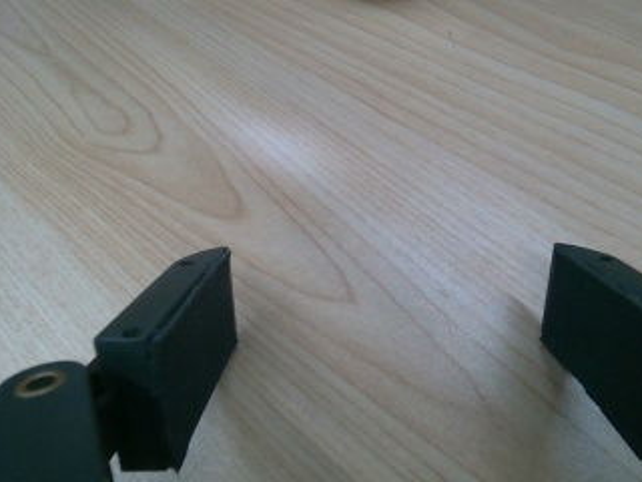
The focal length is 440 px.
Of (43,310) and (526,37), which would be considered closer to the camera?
(43,310)

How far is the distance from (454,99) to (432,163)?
29 millimetres

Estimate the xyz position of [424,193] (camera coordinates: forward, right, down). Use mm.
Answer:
(123, 30, -13)

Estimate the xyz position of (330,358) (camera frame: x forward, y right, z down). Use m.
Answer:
(0.102, 0.002, 0.027)

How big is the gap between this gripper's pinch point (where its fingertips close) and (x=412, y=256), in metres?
0.007

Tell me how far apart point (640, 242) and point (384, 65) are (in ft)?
0.318

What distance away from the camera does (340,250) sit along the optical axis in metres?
0.116

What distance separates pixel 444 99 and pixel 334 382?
0.317ft

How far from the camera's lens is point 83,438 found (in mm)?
50

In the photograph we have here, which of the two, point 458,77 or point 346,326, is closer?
point 346,326

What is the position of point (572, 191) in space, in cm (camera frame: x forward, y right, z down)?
(12.0, 7.3, -1.4)

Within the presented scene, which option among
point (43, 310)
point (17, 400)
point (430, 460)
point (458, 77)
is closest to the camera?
point (17, 400)

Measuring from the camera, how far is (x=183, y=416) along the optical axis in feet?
0.224

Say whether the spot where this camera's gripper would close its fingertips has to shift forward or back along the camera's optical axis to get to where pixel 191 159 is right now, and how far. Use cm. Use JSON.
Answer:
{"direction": "forward", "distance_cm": 2.3}

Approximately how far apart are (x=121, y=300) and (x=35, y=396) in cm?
5.8

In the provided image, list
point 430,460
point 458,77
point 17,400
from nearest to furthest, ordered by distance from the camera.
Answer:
1. point 17,400
2. point 430,460
3. point 458,77

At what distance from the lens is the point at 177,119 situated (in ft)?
0.468

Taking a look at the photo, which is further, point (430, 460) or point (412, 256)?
point (412, 256)

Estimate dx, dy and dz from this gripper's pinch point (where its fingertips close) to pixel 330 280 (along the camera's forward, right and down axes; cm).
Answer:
(0.0, -1.5, 0.4)

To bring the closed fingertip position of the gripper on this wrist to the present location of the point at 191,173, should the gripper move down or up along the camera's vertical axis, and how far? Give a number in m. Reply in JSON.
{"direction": "up", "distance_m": 0.026}

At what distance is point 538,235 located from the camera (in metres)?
0.114

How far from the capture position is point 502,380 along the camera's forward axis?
0.317ft

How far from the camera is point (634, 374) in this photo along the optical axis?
62mm

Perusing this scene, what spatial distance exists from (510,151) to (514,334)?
0.058 m

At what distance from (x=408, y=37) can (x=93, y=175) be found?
115mm

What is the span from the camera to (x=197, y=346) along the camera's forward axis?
73 millimetres

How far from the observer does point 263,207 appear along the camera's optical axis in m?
0.124
